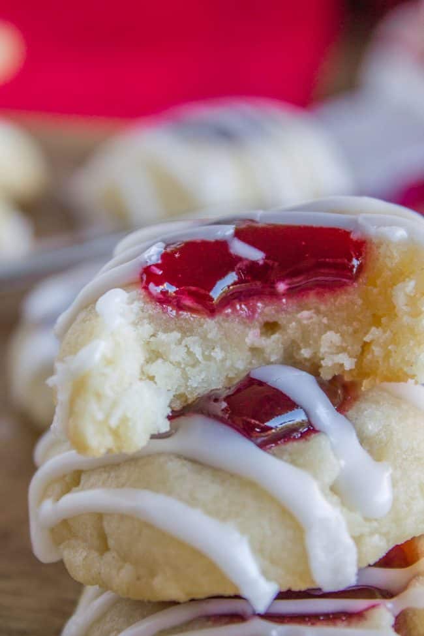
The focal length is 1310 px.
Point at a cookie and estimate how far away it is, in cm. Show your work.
Position in the image: (209, 164)
Opposite edges: (70, 183), (336, 148)
Span in pixels = sqrt((336 - 70)^2 + (183 - 148)^2) = 268 px
Actual span ≈ 4.9 cm
Depth = focal length * actual span / span in pixels = 1310 * 4.9 / 268 = 24.0 cm
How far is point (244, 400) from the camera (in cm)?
11.4
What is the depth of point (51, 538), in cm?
11.9
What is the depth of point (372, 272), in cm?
11.2
